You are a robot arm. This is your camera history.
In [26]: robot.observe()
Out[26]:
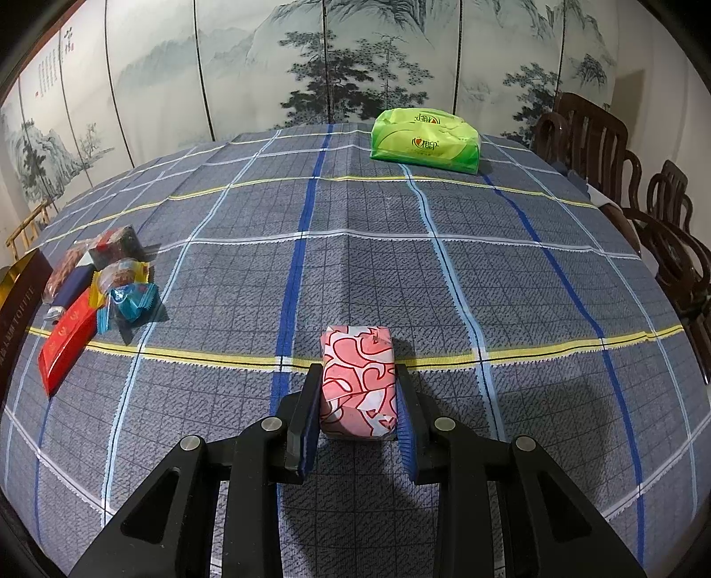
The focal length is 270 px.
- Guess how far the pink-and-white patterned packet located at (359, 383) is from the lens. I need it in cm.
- roughly 10.4 cm
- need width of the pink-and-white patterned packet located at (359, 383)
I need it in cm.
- roughly 2.9 cm
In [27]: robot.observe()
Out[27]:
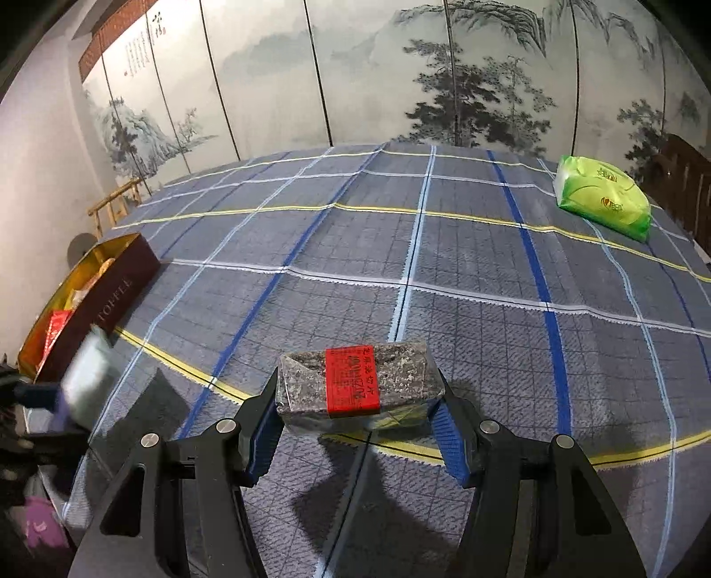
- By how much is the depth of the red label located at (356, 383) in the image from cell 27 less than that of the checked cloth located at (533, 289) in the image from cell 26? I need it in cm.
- 7.3 cm
